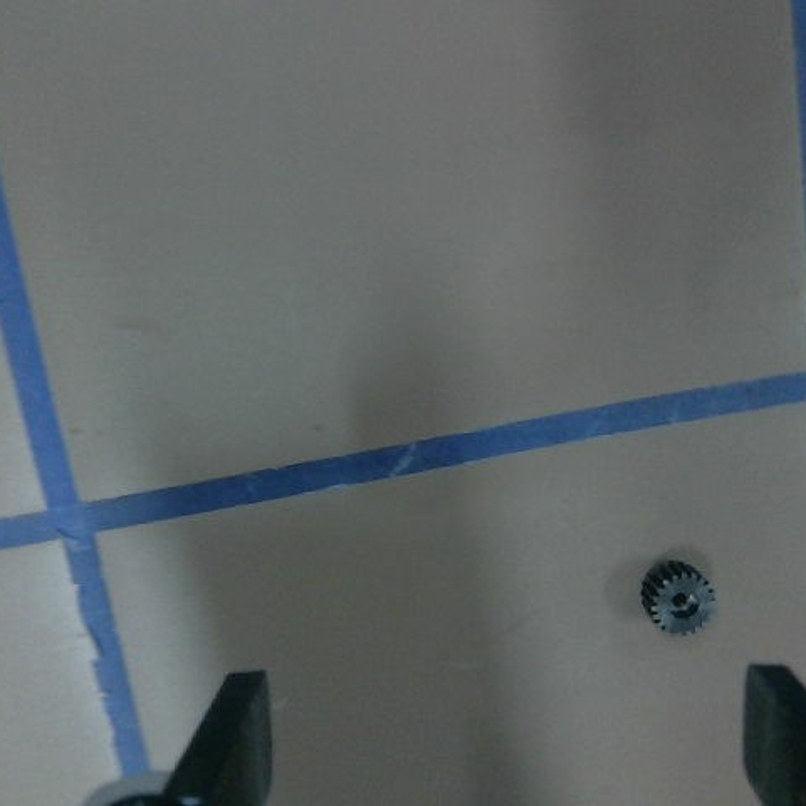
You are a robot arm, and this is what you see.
Tell me how much farther the gripper must advance to line up with the small toothed wheel at pixel (677,595). In cm, please. Roughly is fine. 9 cm ahead.
Which way is the small toothed wheel at pixel (677,595) from the gripper, left or right? The small toothed wheel at pixel (677,595)? right.
